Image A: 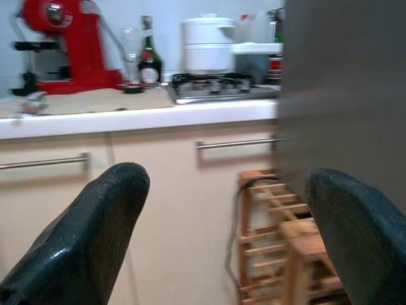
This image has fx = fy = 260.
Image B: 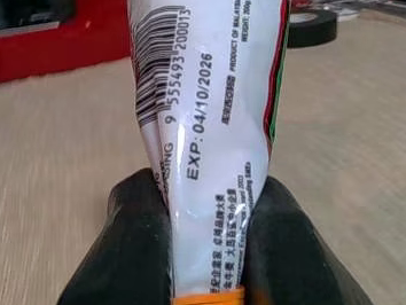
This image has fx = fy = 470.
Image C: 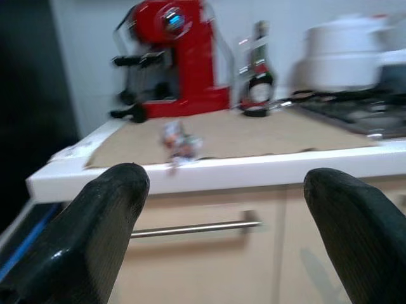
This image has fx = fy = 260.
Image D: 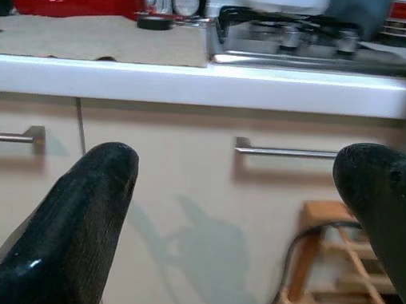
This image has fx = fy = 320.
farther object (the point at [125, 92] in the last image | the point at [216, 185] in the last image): point at [216, 185] in the last image
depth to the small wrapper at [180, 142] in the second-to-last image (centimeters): 42.5
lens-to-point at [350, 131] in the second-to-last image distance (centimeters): 48.1
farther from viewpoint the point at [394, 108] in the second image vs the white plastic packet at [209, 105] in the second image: point at [394, 108] in the second image
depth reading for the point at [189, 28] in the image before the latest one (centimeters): 65.9
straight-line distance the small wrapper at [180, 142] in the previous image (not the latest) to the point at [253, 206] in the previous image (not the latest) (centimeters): 15.4
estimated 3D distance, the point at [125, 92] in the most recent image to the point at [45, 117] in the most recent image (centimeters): 11.1
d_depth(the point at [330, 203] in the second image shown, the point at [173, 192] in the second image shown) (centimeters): 10.3
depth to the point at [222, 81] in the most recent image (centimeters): 36.2
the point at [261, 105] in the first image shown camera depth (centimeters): 57.4
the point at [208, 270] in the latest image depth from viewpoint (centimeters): 50.8
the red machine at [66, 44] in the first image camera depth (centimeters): 80.7
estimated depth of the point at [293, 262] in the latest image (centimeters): 47.8
